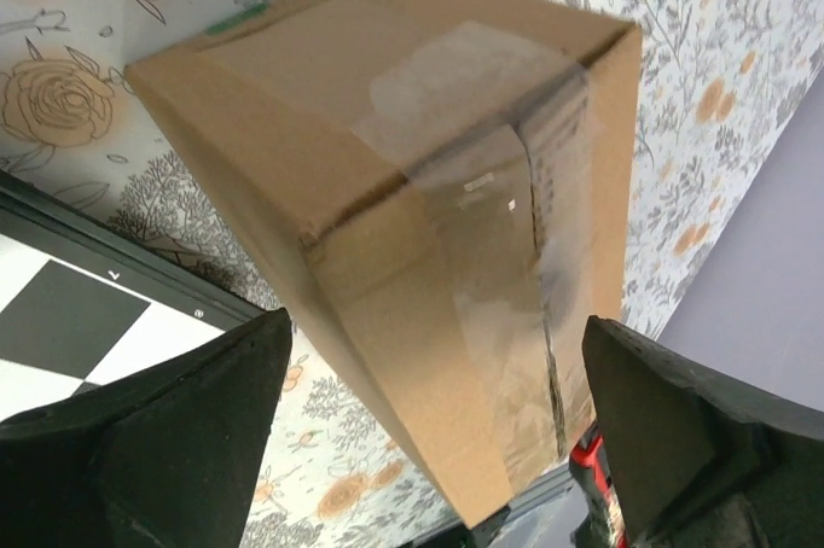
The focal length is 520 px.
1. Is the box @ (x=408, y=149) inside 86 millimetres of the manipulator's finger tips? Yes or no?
Yes.
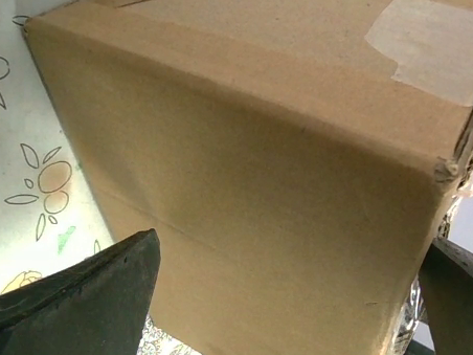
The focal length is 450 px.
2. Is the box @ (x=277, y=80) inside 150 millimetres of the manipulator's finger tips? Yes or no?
Yes.
